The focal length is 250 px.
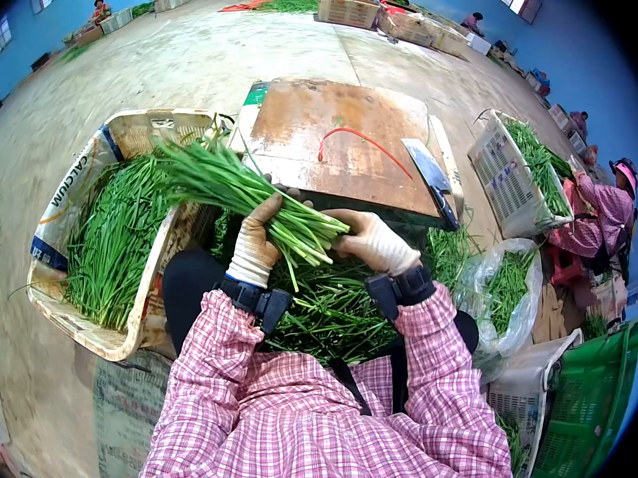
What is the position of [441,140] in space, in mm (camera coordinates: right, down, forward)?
(404, -320, 683)

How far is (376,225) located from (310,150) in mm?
275

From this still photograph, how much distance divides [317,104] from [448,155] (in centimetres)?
43.1

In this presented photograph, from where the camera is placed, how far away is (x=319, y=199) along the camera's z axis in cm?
66.9

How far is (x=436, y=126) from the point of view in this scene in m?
0.716

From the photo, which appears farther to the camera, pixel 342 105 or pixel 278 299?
pixel 342 105

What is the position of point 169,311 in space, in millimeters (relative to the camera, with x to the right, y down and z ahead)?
(-252, 123, 345)

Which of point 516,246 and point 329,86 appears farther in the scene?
point 516,246

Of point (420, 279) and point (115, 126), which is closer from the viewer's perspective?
point (420, 279)

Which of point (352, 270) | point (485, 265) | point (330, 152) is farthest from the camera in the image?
point (485, 265)

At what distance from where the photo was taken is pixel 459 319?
0.444 metres

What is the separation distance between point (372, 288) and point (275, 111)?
492 millimetres

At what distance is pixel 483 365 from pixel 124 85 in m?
2.694

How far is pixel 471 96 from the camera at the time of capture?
6.096ft

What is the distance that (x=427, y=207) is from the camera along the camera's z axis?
1.771 feet

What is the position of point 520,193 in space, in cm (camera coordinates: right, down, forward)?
(103.4, -23.9, 91.9)

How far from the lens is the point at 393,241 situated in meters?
0.332

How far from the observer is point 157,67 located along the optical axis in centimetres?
122.9

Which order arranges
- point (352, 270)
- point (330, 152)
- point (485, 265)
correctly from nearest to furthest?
point (330, 152) < point (352, 270) < point (485, 265)

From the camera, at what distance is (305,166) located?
0.508 metres

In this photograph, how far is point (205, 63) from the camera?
1269 millimetres

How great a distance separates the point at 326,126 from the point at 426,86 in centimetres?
171.0

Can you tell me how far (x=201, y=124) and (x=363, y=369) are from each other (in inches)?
29.60
